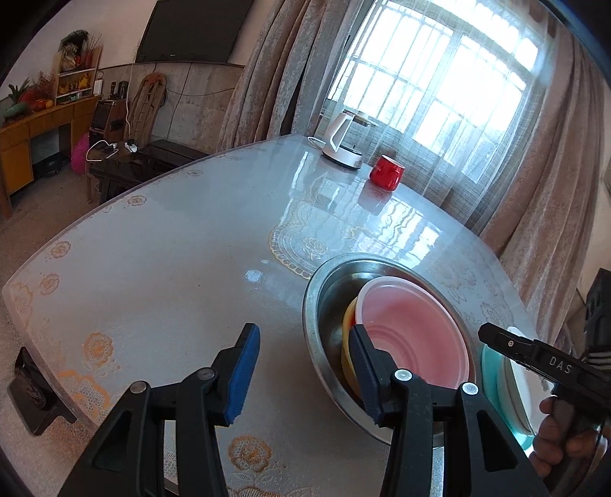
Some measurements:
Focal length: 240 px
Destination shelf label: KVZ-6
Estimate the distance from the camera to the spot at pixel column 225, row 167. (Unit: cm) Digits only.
37.4
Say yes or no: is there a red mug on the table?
Yes, there is.
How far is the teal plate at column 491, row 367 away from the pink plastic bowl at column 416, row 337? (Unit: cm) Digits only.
17.2
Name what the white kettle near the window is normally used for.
Boiling water
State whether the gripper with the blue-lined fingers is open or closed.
The gripper is open.
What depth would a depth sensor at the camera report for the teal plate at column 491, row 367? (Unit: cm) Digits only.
22.1
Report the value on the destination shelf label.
The destination shelf label is KVZ-6.
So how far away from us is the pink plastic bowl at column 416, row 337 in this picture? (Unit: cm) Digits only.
19.1
